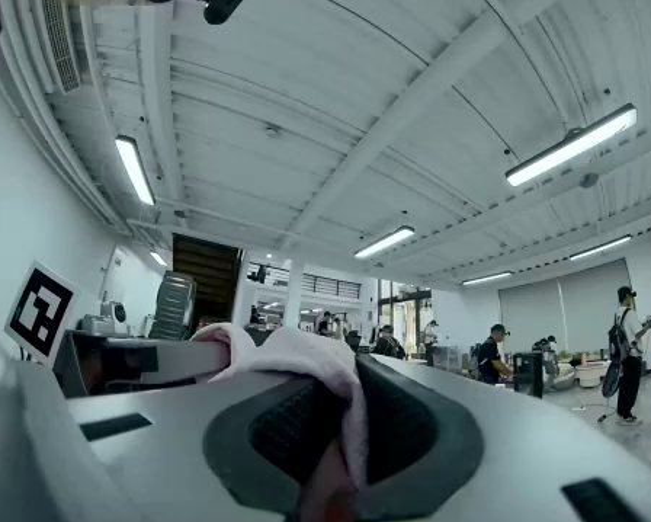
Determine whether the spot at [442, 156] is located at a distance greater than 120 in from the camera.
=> no
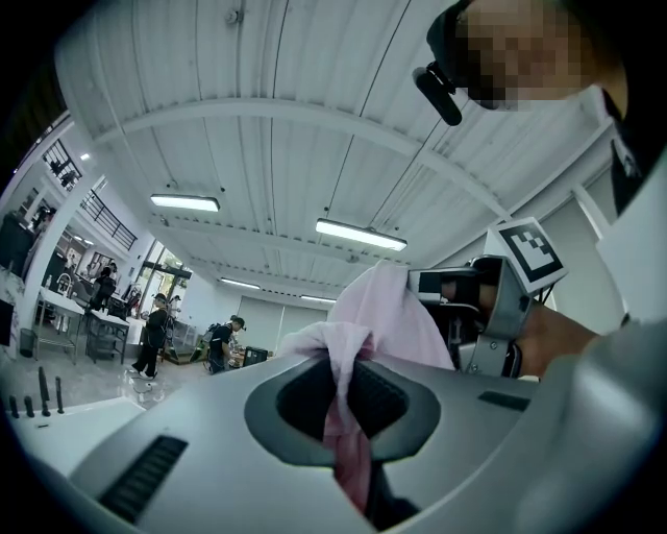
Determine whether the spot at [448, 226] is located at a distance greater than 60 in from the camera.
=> yes
